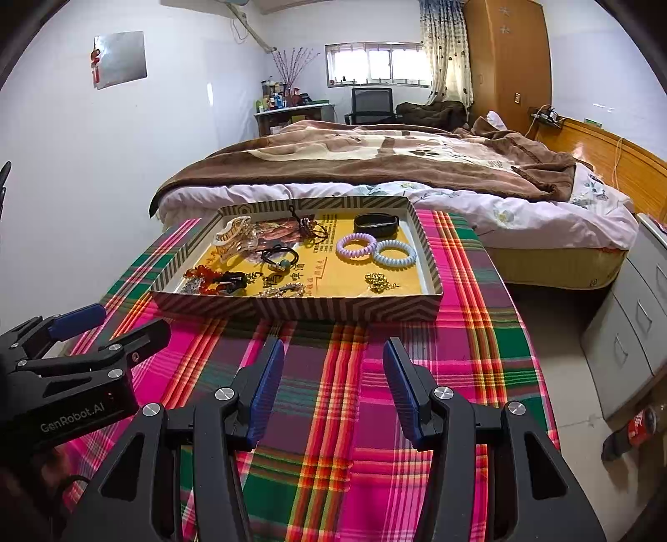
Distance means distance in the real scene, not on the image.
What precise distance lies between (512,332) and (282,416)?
0.746ft

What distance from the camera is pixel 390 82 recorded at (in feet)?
6.873

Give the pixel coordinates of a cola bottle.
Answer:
(629, 434)

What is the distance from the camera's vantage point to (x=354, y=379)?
19.5 centimetres

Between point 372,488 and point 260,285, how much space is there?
23.6cm

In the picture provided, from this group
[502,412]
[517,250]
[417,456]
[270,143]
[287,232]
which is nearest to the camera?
[502,412]

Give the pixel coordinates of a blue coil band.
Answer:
(395,254)

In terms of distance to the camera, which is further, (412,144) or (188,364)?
(412,144)

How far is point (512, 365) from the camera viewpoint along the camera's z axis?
0.591 feet

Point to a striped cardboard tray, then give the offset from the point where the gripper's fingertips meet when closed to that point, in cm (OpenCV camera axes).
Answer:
(300, 311), offset (-3.0, -0.7, 10.8)

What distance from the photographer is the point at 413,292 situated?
265 millimetres

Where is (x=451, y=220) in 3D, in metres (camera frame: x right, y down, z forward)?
(0.200, -0.099, 0.388)

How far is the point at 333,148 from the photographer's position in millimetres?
1017

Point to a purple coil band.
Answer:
[357,246]

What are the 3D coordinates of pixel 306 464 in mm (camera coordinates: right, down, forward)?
(-18, 127, 143)

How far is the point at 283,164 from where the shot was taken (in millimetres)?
860

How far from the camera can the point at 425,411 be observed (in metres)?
0.071

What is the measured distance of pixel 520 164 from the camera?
37.43 inches

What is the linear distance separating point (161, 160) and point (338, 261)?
1.642m

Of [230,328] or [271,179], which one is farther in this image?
[271,179]

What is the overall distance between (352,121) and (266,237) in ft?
8.304
